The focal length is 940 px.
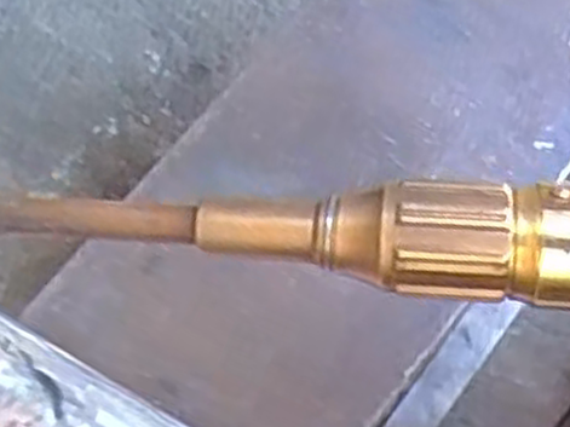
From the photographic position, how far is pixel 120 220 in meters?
0.205

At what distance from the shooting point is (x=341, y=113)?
14.08 inches

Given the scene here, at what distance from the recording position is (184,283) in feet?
1.130

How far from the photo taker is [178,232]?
0.672 feet

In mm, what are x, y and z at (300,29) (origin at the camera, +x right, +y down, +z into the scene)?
(6, -72, 365)

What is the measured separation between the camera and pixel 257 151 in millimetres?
357

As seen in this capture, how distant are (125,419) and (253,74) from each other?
5.66 inches

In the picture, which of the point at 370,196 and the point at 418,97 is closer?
the point at 370,196

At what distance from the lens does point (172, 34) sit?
2.105 ft

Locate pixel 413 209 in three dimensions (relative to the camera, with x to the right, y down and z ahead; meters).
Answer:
(0.026, -0.001, 0.188)

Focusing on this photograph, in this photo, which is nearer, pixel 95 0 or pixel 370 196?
pixel 370 196

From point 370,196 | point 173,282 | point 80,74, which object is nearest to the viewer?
point 370,196

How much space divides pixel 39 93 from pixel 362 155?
344mm

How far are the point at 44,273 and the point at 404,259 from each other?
1.507ft

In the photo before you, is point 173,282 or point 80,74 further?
point 80,74

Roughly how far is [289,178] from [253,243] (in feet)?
0.511

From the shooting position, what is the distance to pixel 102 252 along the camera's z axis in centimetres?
34.8

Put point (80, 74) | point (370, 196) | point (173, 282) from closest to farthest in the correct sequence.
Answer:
point (370, 196) < point (173, 282) < point (80, 74)

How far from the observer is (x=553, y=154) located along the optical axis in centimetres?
35.3

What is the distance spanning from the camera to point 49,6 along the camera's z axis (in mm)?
648

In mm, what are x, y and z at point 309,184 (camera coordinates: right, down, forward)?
(9, -11, 355)

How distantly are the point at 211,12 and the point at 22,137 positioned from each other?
15.1 cm

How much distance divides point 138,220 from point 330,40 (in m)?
0.181
